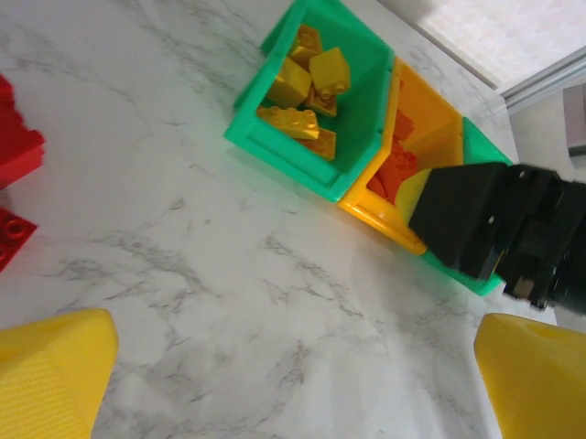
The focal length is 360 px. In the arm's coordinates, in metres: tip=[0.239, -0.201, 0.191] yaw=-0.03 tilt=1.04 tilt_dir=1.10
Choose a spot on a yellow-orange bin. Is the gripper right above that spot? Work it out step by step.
Yellow-orange bin: pixel (434, 141)
Where the gripper would land: (133, 345)
Offset right in the picture: about 0.301 m
Offset up in the picture: about 0.248 m
Picture right, in the arm's axes = (cos(yaw), sin(yaw)) = (cos(-0.03), sin(-0.03)) = (1.000, -0.030)
Picture up, in the arm's axes = (-sin(yaw), cos(yaw)) = (0.030, 1.000)
Move = offset right * picture right + offset up * picture up = 0.301 * (1.000, -0.030) + 0.248 * (0.030, 1.000) = (0.308, 0.239) m
Target = tip + move = (0.239, -0.201) + (0.308, 0.239) = (0.547, 0.038) m
Distance to move = sqrt(0.308^2 + 0.239^2) = 0.390 m
Lined up (within 0.02 m)? 0.390 >= 0.02, so no
